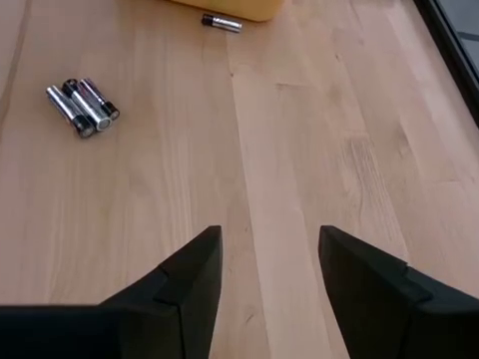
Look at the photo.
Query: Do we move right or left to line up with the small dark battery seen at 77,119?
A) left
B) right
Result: A
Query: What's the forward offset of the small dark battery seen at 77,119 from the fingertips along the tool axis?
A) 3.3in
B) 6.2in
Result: B
